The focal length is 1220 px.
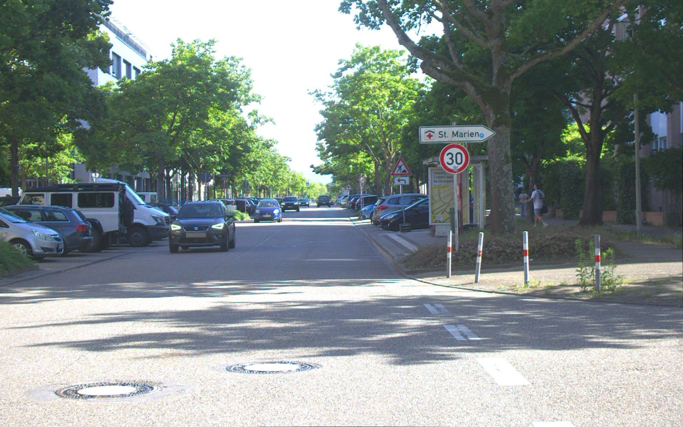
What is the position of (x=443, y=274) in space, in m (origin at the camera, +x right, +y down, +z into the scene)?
(1.98, 1.24, 23.33)

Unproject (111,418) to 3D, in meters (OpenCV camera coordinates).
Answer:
(-1.53, 1.40, 8.21)

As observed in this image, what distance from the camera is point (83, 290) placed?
21.0m

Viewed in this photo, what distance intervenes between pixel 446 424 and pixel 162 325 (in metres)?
6.98

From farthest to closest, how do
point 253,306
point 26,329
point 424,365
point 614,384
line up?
point 253,306 → point 26,329 → point 424,365 → point 614,384

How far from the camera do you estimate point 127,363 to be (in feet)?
36.0

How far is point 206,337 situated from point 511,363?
3.79m

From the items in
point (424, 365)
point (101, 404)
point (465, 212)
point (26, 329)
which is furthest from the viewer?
point (465, 212)

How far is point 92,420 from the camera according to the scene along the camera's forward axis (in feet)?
26.9

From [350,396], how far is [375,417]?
2.86 ft

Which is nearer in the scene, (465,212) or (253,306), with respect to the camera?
(253,306)

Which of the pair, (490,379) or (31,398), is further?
(490,379)

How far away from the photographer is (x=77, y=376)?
33.6 ft

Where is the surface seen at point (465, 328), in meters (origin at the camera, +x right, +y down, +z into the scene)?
(1.40, 1.32, 13.55)

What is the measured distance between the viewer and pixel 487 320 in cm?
1447

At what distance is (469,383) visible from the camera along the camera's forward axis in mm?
9588

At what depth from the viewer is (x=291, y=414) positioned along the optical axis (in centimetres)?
824

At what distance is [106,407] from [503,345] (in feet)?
14.9

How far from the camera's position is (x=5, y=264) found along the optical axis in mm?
24345

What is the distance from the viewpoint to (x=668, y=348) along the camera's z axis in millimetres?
11600

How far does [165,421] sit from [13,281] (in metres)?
16.2

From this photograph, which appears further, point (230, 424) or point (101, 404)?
point (101, 404)

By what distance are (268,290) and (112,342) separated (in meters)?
7.36
